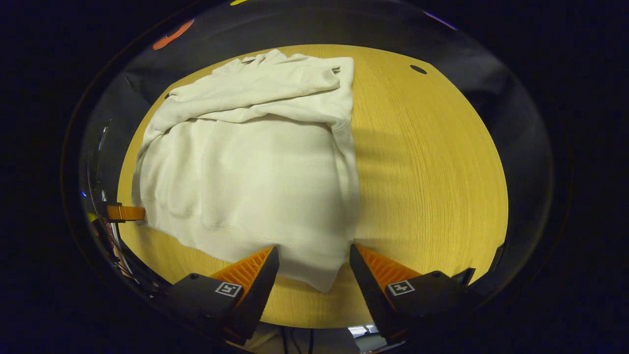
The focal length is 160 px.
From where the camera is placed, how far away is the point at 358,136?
0.196m

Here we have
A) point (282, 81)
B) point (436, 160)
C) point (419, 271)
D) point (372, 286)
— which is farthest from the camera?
point (282, 81)

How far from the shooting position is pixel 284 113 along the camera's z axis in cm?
18.0

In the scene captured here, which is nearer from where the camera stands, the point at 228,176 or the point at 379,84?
the point at 228,176

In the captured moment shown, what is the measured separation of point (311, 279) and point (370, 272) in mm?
73

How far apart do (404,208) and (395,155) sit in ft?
0.258

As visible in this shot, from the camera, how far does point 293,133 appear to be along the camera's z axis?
7.32 inches

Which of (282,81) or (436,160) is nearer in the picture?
(436,160)

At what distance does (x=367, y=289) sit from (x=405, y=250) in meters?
0.096

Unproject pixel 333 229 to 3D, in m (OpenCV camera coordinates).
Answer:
(0.018, 0.056, 0.152)

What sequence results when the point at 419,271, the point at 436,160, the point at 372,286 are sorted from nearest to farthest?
the point at 372,286, the point at 419,271, the point at 436,160

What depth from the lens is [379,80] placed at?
0.238 meters

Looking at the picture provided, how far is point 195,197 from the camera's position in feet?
0.539

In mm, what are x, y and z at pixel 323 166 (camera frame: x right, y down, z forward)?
(8, -18, 172)

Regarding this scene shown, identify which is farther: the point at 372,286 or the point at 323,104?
the point at 323,104

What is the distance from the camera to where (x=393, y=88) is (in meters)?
0.230

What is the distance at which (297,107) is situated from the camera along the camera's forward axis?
7.37 inches

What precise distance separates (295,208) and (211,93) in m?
0.329

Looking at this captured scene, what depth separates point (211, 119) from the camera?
0.209 meters

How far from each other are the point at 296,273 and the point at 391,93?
0.346 metres

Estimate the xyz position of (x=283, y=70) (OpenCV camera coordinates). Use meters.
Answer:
(-0.064, -0.251, 0.236)

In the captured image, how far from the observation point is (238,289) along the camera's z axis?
63mm

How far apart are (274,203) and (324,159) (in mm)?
78
